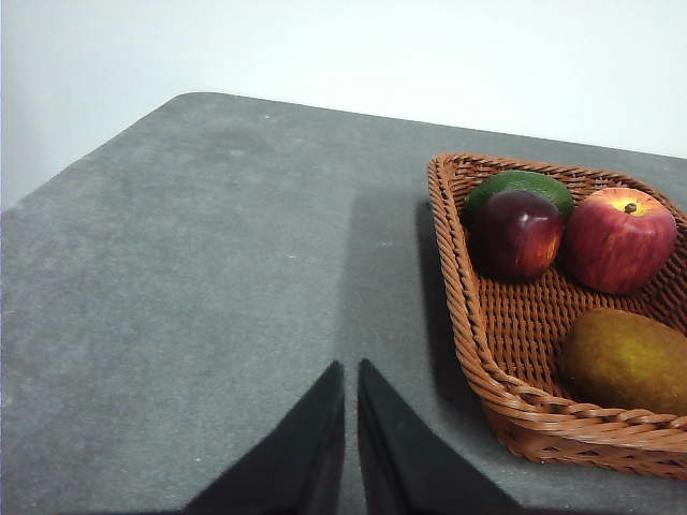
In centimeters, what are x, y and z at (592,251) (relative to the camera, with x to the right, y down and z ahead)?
(16.9, -0.5, 34.4)

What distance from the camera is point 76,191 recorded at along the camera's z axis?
1.357ft

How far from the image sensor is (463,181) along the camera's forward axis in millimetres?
431

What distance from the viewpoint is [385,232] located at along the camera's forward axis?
16.44 inches

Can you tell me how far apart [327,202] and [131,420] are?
10.51 inches

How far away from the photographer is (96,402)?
9.46 inches

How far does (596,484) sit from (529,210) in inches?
6.96

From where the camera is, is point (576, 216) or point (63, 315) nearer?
point (63, 315)

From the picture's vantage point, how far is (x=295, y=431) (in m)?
0.087

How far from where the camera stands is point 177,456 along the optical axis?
222 mm

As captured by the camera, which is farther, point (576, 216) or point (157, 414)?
point (576, 216)

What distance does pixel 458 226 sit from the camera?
1.083ft

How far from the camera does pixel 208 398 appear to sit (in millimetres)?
250

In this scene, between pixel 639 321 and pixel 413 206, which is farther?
pixel 413 206

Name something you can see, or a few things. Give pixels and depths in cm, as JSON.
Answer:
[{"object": "small brownish matte fruit", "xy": [628, 359], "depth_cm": 24.6}]

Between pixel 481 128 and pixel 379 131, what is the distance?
0.158 metres

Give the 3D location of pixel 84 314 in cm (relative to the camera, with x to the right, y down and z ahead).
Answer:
(-15.8, 3.4, 29.1)

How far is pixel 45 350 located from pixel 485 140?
576 millimetres
